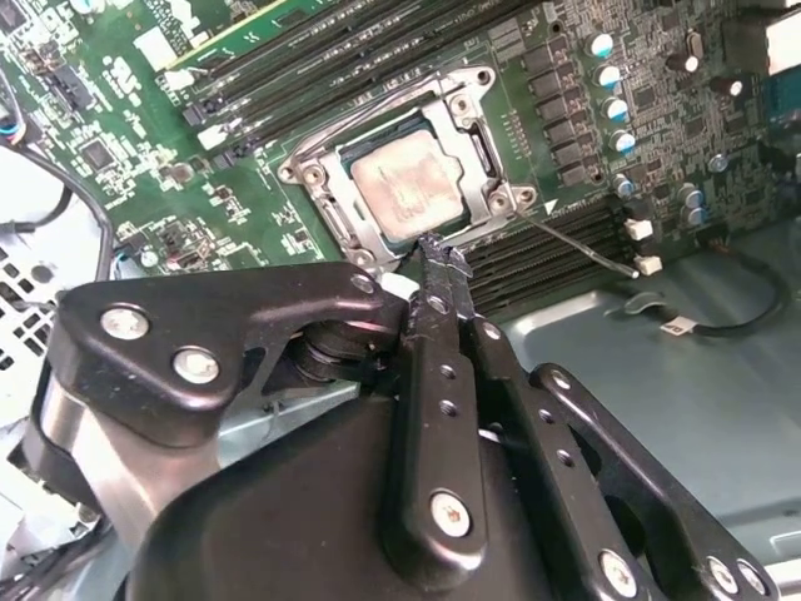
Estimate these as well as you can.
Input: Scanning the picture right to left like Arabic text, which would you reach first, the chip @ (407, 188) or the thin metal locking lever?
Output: the thin metal locking lever
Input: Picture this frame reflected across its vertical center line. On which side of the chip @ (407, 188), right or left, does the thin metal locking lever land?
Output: left
